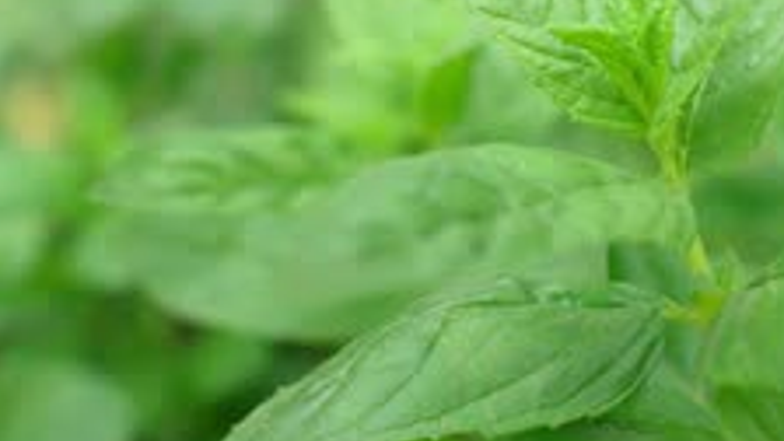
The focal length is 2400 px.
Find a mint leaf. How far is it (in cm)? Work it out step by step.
Location: (414, 236)
Edge pixels: (162, 299), (673, 194)
Apparent size = √((673 - 162)² + (299 - 194)²) = 522 px
Actual size ≈ 4.5 cm
Distance = focal length · actual size / apparent size = 2400 · 4.5 / 522 = 20.7 cm
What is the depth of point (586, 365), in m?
0.202
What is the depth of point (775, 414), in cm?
19.7
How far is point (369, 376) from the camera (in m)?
0.197
